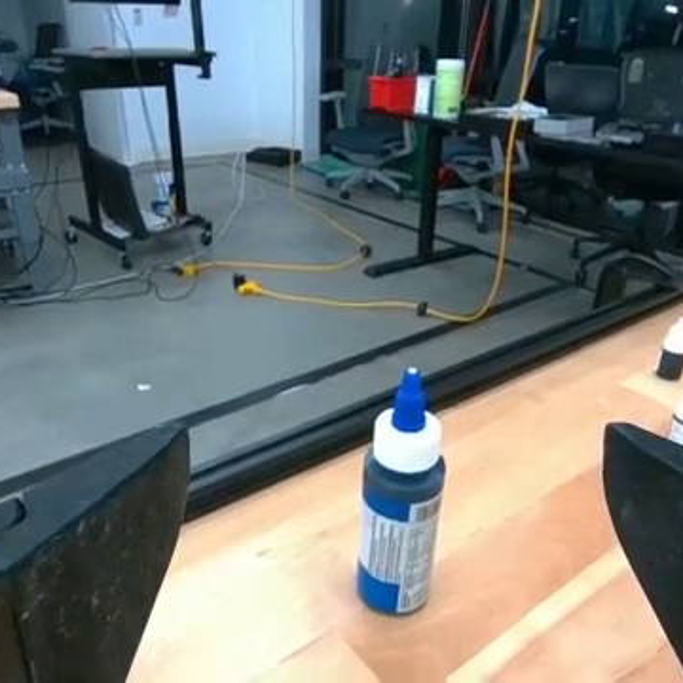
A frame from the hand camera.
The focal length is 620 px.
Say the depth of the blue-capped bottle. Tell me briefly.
The blue-capped bottle appears at a camera distance of 244 millimeters.
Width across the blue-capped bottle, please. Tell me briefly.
Width-wise, the blue-capped bottle comes in at 32 millimeters.
